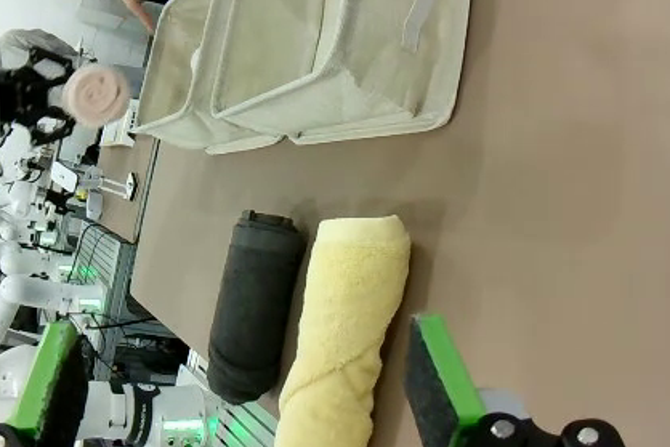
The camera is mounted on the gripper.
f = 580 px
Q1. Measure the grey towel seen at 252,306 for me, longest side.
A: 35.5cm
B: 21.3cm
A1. B

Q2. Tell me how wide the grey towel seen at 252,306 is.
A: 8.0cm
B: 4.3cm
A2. A

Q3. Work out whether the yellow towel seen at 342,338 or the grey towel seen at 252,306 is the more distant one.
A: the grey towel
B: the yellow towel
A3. A

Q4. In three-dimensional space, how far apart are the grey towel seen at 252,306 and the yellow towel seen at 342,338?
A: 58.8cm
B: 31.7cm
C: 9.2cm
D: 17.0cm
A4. D

